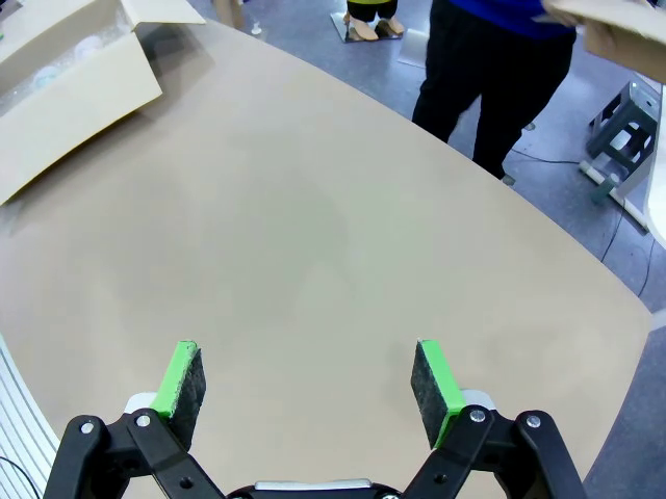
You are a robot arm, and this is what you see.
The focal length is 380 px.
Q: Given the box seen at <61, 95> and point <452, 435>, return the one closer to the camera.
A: point <452, 435>
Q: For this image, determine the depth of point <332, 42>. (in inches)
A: 74.9
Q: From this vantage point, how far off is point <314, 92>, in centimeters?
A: 50.1
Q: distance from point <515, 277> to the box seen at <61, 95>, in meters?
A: 0.644
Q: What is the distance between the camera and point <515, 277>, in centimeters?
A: 39.4
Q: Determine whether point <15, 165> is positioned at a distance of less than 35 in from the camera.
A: yes
